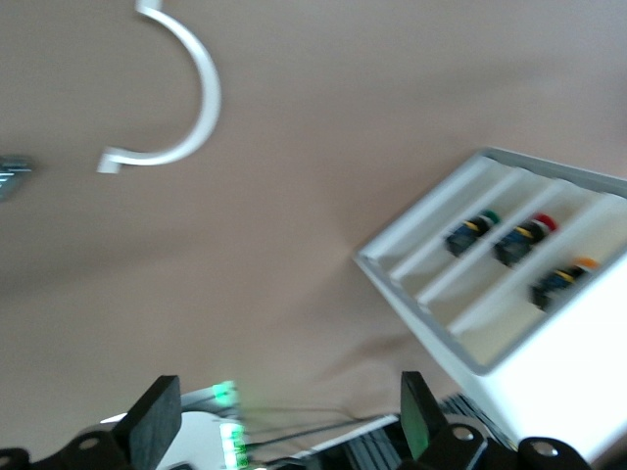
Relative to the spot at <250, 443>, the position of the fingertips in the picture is higher.
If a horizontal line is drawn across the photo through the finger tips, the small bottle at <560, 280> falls above it.
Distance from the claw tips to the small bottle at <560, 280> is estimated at 0.40 metres.
